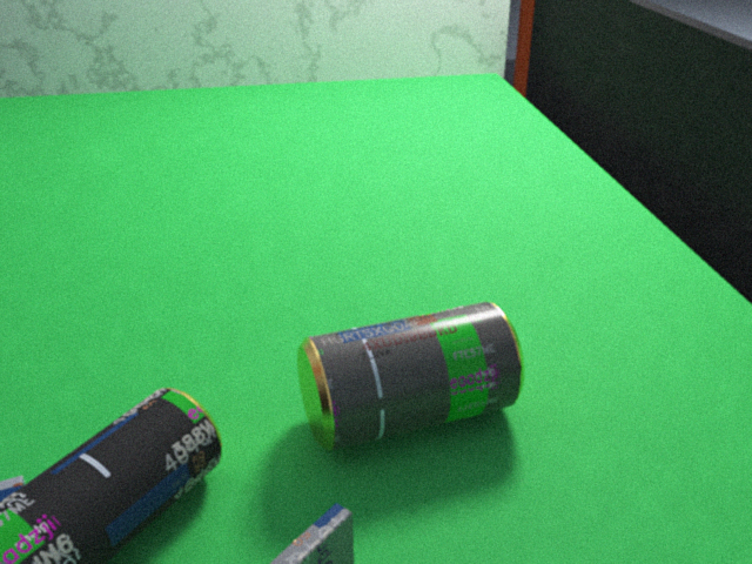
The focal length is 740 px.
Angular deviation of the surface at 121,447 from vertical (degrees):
76
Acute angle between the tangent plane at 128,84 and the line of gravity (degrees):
0
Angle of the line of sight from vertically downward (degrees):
59
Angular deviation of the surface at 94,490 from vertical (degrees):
56
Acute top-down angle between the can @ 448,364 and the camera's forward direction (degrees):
71
